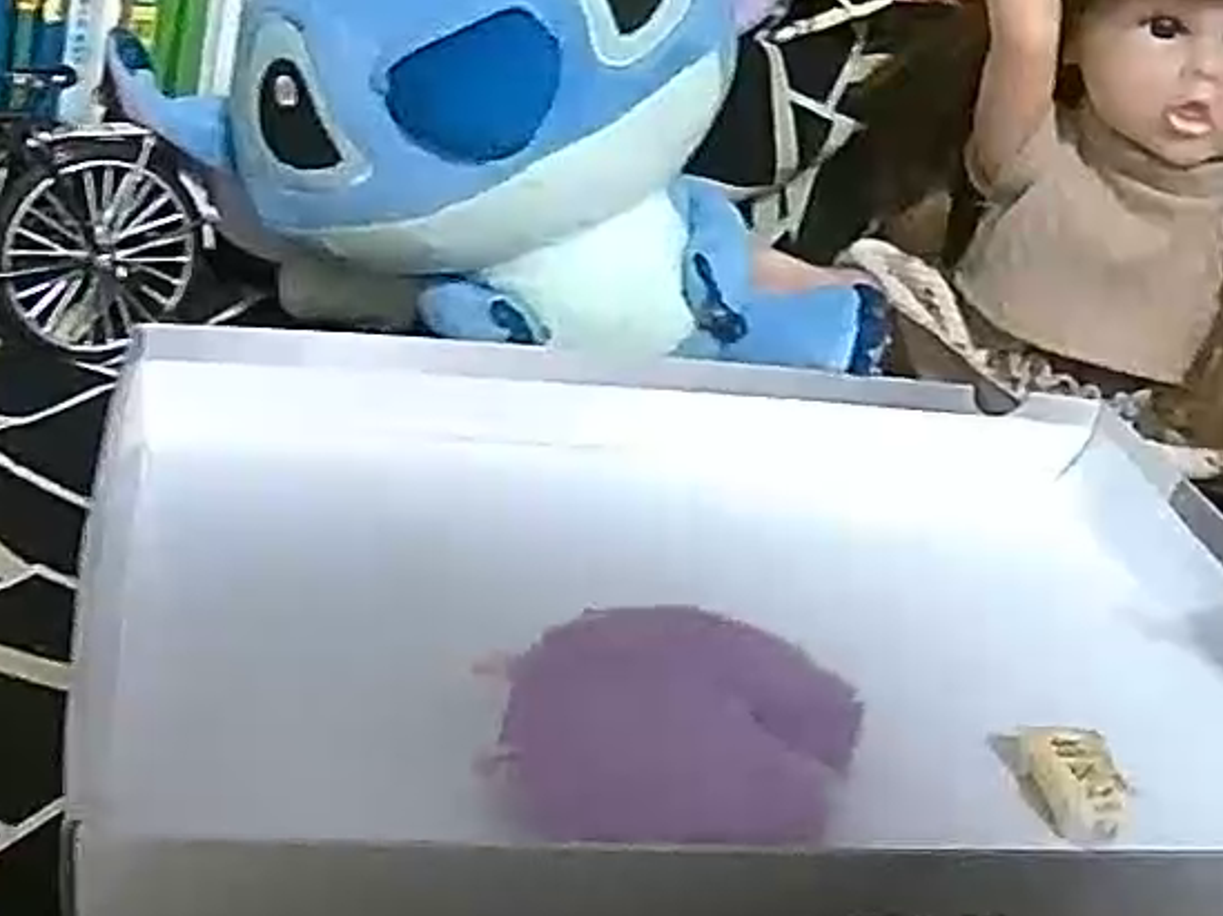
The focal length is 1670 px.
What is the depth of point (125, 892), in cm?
25.3
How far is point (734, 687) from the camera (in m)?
0.33
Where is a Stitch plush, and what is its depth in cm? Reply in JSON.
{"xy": [457, 123], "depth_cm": 40.5}
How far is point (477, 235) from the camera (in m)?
0.44
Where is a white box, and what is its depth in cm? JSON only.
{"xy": [333, 527], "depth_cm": 40.4}
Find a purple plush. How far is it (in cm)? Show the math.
Location: (667, 718)
Endpoints: (502, 725), (858, 725)
Span in pixels = 858 − 502 = 356 px
Actual span ≈ 7.1 cm
Distance = focal length × actual span / span in pixels = 1670 × 7.1 / 356 = 33.3 cm
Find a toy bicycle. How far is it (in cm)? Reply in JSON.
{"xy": [74, 235], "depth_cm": 46.1}
